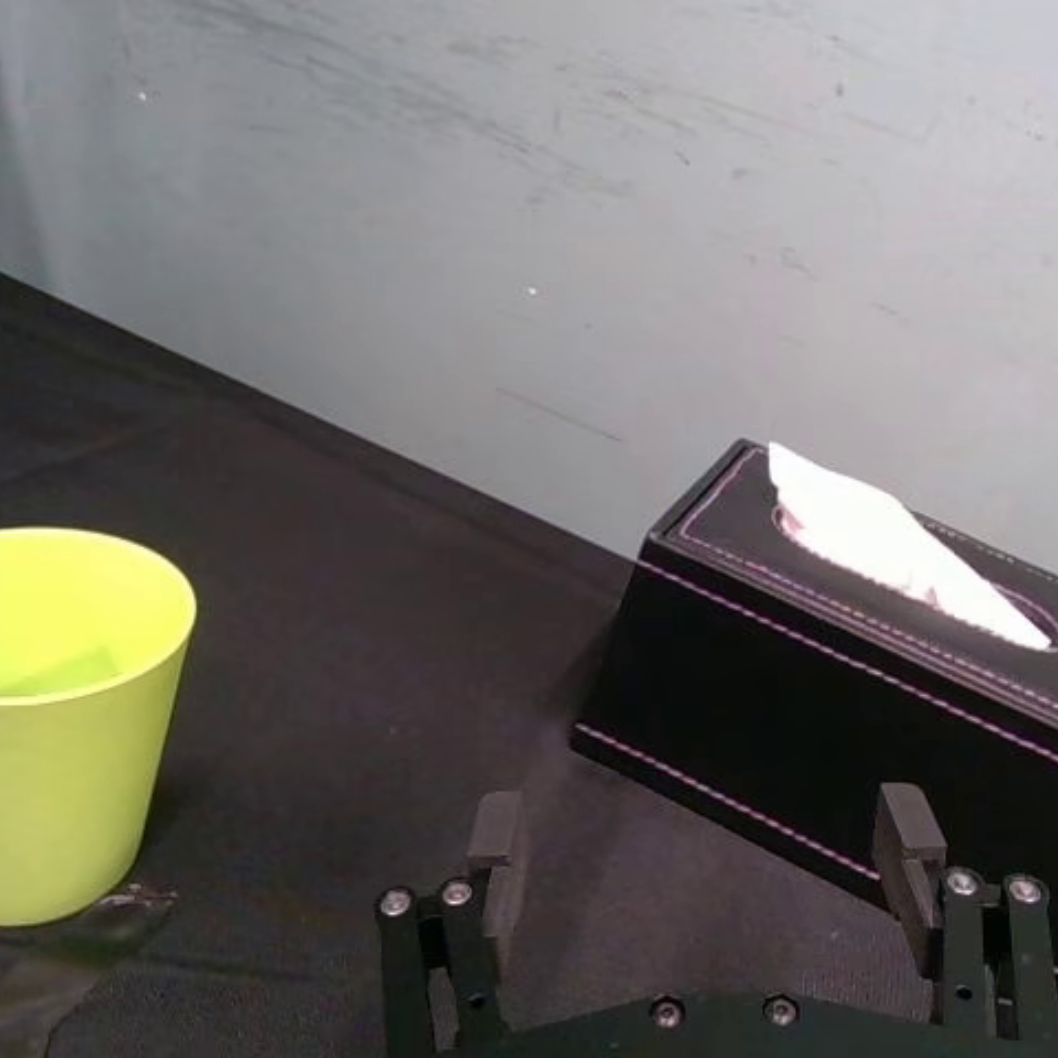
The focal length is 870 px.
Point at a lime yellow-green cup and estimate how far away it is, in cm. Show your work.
Position in the image: (60, 627)
Opposite edges: (63, 530), (63, 915)
Size in pixels = 915 − 530 = 385 px
Real size ≈ 9.5 cm
Depth = focal length × real size / size in pixels = 870 × 9.5 / 385 = 21.5 cm
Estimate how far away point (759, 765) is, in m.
0.30
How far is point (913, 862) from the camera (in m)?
0.16
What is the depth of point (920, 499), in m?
0.65
